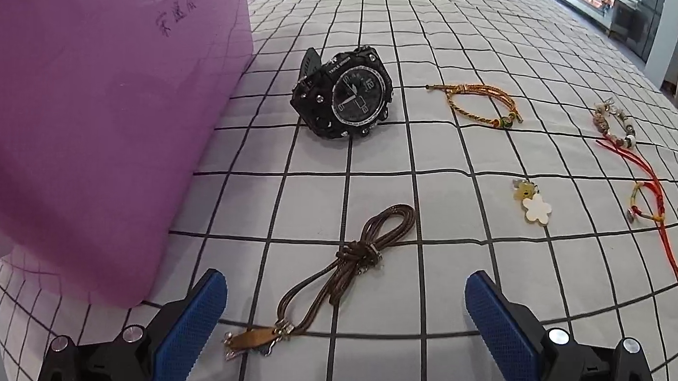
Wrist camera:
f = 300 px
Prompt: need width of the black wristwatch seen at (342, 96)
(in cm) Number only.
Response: 6.5

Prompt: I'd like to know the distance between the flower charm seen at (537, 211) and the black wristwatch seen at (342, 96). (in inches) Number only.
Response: 5.4

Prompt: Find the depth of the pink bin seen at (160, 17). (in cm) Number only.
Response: 11.6

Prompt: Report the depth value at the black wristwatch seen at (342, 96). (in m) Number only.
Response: 0.177

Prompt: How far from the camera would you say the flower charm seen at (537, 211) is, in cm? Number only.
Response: 14.9

